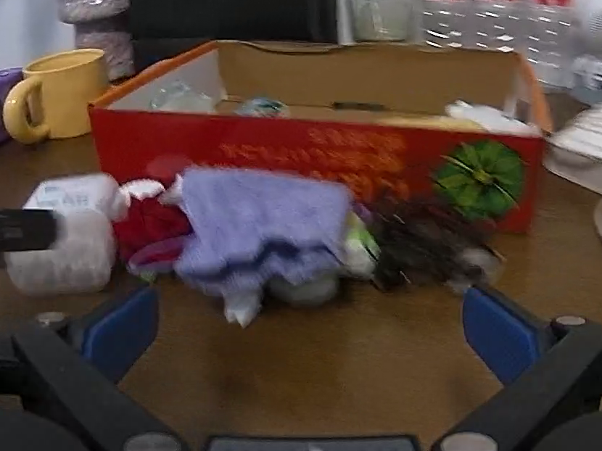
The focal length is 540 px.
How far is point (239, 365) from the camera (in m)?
0.245
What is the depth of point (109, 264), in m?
0.294
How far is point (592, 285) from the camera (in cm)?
27.8
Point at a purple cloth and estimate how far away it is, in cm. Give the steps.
Location: (261, 226)
Edges: (193, 229), (342, 241)
Apparent size = sqrt((342 - 193)^2 + (241 - 229)^2) = 149 px
True size ≈ 7.3 cm
Distance from the camera = focal length * true size / apparent size = 540 * 7.3 / 149 = 26.5 cm
